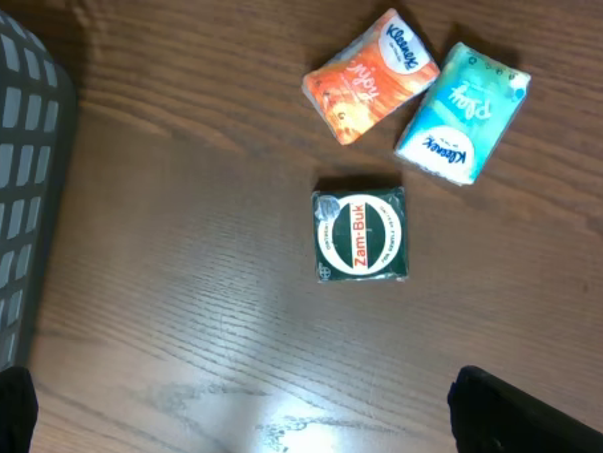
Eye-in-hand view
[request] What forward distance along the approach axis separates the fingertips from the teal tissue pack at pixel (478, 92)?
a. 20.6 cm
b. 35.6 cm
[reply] a.
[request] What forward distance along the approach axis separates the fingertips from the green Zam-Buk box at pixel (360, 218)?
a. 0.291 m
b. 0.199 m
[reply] b.
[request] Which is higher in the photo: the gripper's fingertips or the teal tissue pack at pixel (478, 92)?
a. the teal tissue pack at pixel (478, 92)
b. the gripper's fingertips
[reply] a.
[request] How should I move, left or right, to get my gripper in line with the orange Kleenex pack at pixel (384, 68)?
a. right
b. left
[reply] a.
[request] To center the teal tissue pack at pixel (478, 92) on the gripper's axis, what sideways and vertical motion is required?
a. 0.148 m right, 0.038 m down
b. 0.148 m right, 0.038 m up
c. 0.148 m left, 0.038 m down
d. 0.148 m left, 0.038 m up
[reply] b.
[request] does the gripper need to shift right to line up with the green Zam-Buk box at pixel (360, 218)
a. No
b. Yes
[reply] b.
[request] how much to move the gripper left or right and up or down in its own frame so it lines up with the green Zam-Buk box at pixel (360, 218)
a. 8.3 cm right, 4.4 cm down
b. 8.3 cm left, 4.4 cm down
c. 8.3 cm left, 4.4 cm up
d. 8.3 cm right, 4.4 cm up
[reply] a.
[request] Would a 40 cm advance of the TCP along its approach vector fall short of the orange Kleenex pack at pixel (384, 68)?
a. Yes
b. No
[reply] b.
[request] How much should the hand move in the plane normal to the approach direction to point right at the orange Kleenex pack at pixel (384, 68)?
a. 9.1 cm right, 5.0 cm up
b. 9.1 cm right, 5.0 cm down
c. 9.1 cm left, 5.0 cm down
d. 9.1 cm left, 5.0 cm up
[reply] a.
